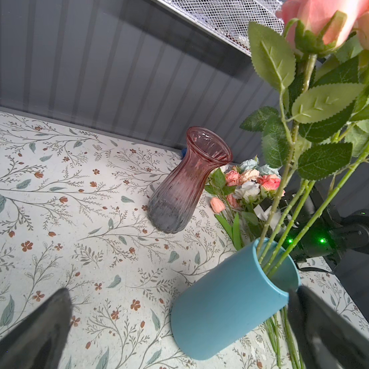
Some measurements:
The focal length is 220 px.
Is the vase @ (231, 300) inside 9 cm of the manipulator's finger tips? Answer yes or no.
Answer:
No
